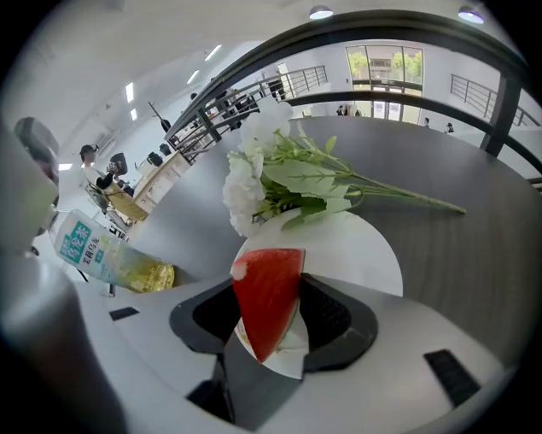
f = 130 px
Estimate the true distance between the spot at pixel [210, 202] and the spot at pixel [386, 215]. (in mm) No need to be exact. Tell me briefly.
They're about 300 millimetres apart.

Which is the more faraway one, the spot at pixel [388, 208] or the spot at pixel [212, 230]? Tell me briefly.
I'd go with the spot at pixel [212, 230].

What depth would a depth sensor at the camera report for the spot at pixel [210, 202] in mm? No need to be exact. Tell me briefly.
Somewhere near 265 millimetres.

depth from camera for the spot at pixel [168, 196]
(in mm) No need to be exact. Tell me briefly.
Looks like 409 millimetres.

